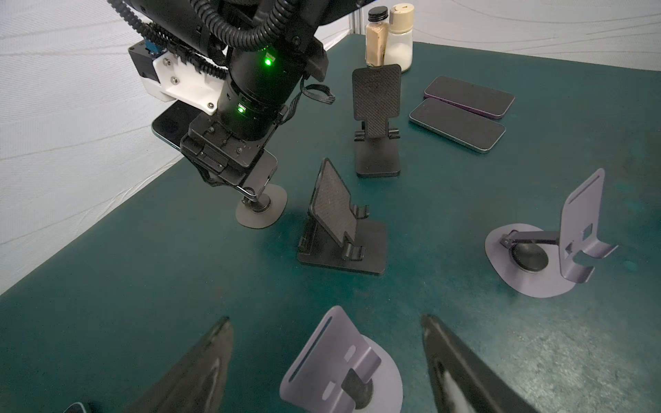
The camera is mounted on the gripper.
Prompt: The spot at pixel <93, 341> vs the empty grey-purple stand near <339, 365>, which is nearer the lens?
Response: the empty grey-purple stand near <339, 365>

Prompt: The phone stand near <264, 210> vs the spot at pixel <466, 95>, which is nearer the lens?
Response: the phone stand near <264, 210>

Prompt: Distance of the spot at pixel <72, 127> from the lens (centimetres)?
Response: 35.8cm

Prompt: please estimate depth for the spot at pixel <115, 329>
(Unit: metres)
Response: 0.298m

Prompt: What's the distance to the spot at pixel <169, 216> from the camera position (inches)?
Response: 15.6in

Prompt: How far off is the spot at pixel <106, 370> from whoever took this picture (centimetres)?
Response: 27.0cm

